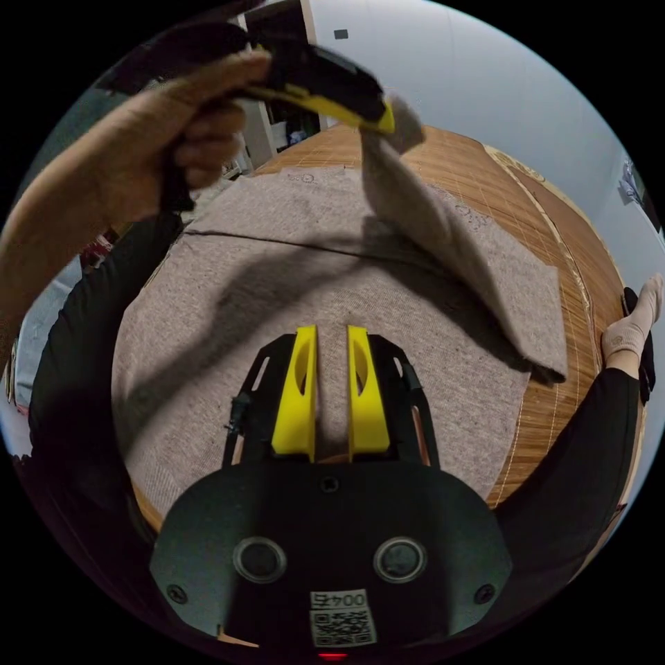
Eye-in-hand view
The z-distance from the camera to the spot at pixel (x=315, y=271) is 7.7 inches.
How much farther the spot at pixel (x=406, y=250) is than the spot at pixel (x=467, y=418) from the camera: 2.6 inches.
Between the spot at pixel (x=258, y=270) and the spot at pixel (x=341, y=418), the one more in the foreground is the spot at pixel (x=341, y=418).
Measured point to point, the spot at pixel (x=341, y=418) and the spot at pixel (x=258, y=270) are 7.0 inches apart.
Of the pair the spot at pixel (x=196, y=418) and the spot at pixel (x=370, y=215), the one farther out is the spot at pixel (x=370, y=215).
